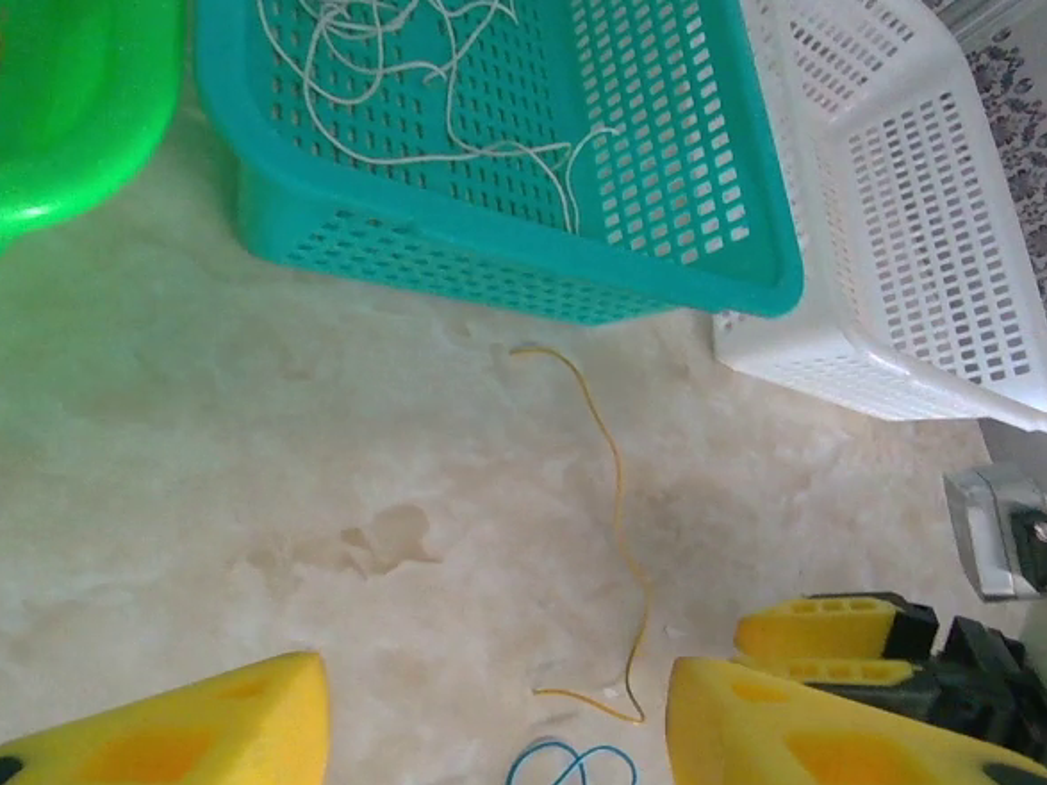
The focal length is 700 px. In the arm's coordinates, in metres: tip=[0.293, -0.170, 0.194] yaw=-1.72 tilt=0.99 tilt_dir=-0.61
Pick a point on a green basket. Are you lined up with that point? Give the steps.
Green basket: at (8, 170)
Spot straight below the gripper: (194, 704)
Offset right in the picture ≈ -0.079 m
Offset up in the picture ≈ 0.111 m
Picture right, in the arm's axes = (cos(yaw), sin(yaw)) = (cos(-1.72), sin(-1.72)) = (-0.149, -0.989)
Picture up, in the arm's axes = (-sin(yaw), cos(yaw)) = (0.989, -0.149)
Move = offset right × picture right + offset up × picture up = -0.079 × (-0.149, -0.989) + 0.111 × (0.989, -0.149) = (0.122, 0.062) m
Goal = tip + move = (0.293, -0.170) + (0.122, 0.062) = (0.415, -0.108) m
Distance to move = √(0.122² + 0.062²) = 0.137 m
Lined up (within 0.02 m)? 0.137 ≥ 0.02, so no
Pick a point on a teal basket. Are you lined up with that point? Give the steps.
Teal basket: at (685, 209)
Spot straight below the gripper: (194, 704)
Offset right in the picture ≈ 0.184 m
Offset up in the picture ≈ 0.238 m
Picture right, in the arm's axes = (cos(yaw), sin(yaw)) = (cos(-1.72), sin(-1.72)) = (-0.149, -0.989)
Picture up, in the arm's axes = (-sin(yaw), cos(yaw)) = (0.989, -0.149)
Move = offset right × picture right + offset up × picture up = 0.184 × (-0.149, -0.989) + 0.238 × (0.989, -0.149) = (0.208, -0.217) m
Goal = tip + move = (0.293, -0.170) + (0.208, -0.217) = (0.501, -0.387) m
Distance to move = √(0.208² + (-0.217)²) = 0.301 m
Lined up (within 0.02 m)? 0.301 ≥ 0.02, so no
